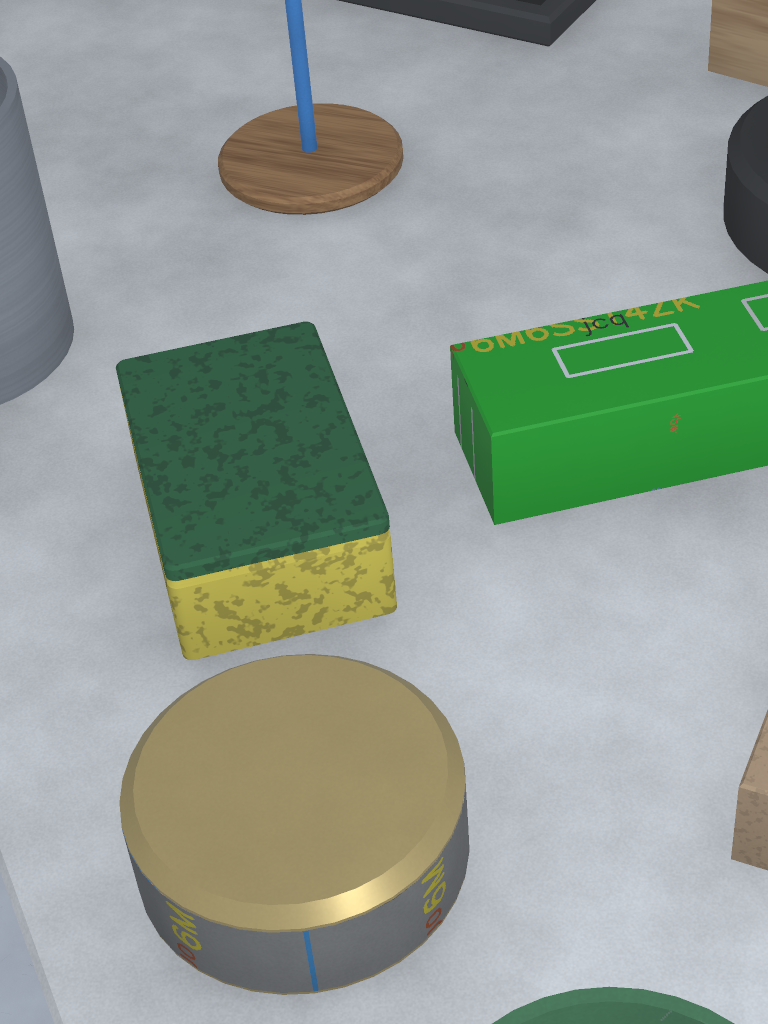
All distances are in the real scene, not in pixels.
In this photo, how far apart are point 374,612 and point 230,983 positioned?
4.97 inches

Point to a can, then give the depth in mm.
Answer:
(297, 823), 419 mm

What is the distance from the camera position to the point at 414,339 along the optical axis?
2.007ft

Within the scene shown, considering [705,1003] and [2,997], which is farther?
[2,997]

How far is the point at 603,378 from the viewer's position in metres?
0.53

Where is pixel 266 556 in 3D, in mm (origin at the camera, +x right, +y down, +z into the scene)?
(-32, 12, 486)

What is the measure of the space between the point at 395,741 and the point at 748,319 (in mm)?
195

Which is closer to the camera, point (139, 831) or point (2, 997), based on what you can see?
point (139, 831)

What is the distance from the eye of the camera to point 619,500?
54.5 centimetres

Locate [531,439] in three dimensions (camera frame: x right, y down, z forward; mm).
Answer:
(43, -21, 520)

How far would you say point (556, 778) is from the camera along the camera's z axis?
468mm

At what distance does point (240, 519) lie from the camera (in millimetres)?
492

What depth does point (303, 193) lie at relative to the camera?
67.0 cm

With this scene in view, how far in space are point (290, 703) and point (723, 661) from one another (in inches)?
5.02

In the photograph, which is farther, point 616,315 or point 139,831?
point 616,315

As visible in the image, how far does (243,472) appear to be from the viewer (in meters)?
0.51

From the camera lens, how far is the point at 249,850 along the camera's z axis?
41.4 cm

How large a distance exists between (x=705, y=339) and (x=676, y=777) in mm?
146
